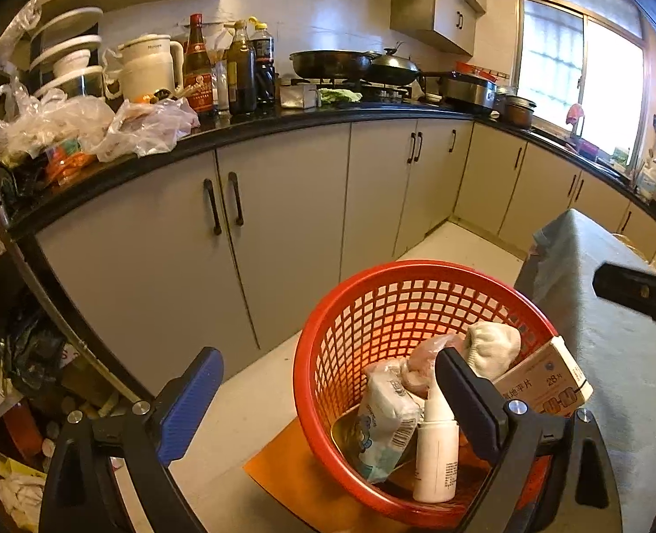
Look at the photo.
- what is distance of the spot at pixel (207, 268) to the camera
A: 1065 millimeters
B: 583 millimeters
- B
- what is distance of the spot at pixel (232, 223) to the camera
A: 576 millimeters
B: 306 millimeters
C: 1085 millimeters
- A
- what is distance of the spot at pixel (97, 254) to the camera
A: 662 millimeters
B: 201 millimeters
C: 1201 millimeters
D: 365 millimeters
- D
